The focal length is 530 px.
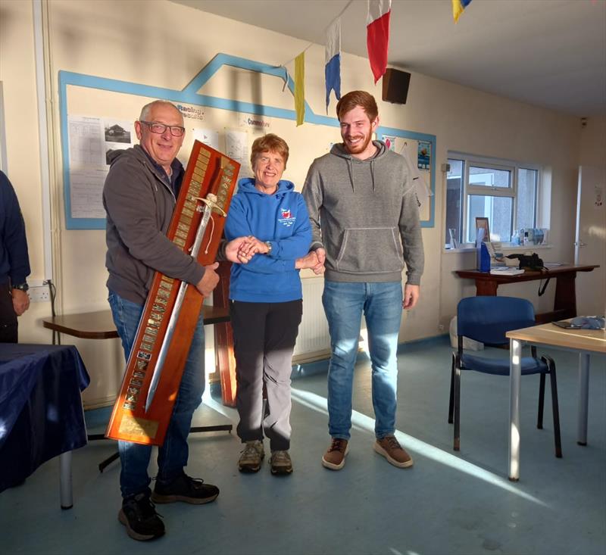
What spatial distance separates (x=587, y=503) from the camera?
2117 mm

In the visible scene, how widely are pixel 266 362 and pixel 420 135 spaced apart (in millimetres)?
3331

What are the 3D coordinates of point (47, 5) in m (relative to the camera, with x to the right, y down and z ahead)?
(-1.36, -1.44, 2.80)

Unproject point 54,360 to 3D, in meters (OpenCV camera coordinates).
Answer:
(-0.86, 0.29, 1.83)

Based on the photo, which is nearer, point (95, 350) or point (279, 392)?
point (279, 392)

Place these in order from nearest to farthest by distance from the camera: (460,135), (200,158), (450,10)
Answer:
1. (200,158)
2. (450,10)
3. (460,135)

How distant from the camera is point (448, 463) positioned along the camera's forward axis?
2471mm

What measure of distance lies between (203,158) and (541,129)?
5.60m

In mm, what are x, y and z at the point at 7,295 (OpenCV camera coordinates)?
(-1313, 81, 2350)

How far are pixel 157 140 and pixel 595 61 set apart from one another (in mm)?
4377

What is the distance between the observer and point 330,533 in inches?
75.0

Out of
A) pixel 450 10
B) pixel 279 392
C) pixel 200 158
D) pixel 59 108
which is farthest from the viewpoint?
pixel 450 10

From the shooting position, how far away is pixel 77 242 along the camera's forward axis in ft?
9.80

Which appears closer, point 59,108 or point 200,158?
point 200,158

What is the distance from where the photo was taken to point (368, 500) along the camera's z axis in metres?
2.13

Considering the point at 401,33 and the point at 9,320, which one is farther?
the point at 401,33

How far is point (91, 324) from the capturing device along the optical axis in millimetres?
2602

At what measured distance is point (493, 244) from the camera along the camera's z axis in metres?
5.47

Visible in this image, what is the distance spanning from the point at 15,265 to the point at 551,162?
6151 mm

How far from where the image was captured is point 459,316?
2938mm

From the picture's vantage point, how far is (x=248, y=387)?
7.48ft

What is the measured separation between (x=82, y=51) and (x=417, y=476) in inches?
111

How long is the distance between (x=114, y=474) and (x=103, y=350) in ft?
3.04
